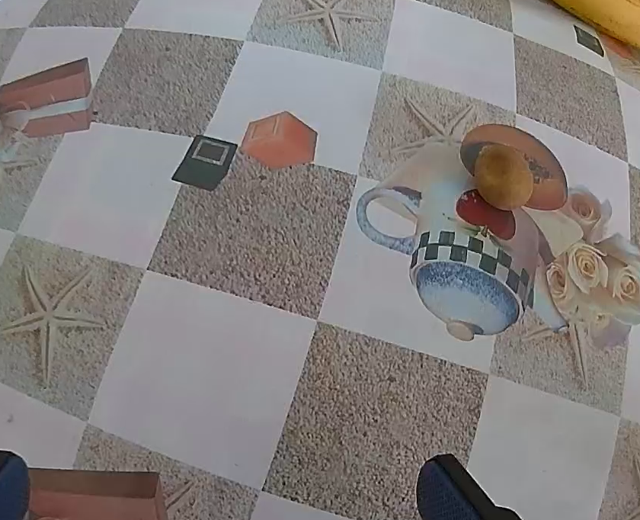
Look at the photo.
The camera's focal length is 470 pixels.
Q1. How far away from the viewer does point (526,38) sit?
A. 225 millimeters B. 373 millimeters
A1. A

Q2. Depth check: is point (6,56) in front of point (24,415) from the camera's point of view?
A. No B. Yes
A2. A

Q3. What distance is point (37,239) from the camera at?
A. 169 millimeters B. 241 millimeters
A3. A

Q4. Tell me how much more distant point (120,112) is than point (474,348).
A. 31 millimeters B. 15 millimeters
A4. A

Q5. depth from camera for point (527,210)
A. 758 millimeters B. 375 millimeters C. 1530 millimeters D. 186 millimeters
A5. D

